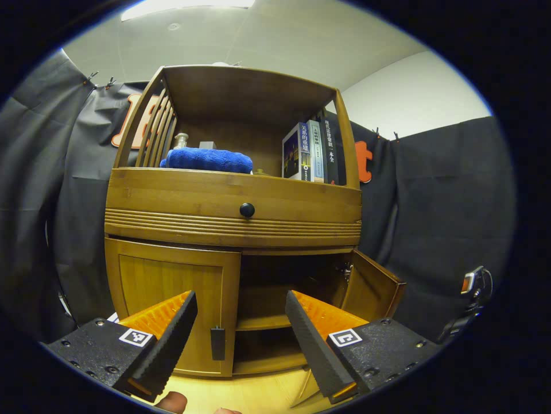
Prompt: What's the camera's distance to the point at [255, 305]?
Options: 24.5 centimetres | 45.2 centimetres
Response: 45.2 centimetres

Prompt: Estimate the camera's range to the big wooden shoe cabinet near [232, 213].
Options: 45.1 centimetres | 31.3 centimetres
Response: 31.3 centimetres

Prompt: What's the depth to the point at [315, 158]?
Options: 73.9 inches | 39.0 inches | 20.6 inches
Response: 20.6 inches

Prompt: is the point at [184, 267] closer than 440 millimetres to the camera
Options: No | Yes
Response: Yes

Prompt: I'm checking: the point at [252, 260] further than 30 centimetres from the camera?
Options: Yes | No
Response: Yes

